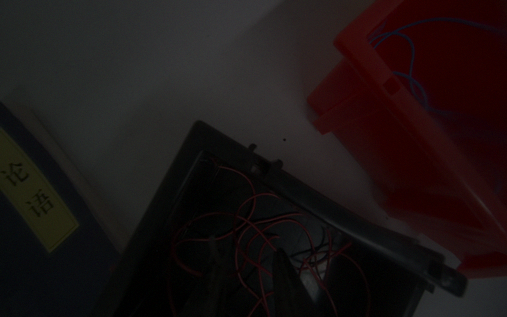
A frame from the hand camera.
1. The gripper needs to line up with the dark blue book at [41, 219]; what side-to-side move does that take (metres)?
Left 0.156 m.
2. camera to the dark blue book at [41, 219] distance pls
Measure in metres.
0.133 m.
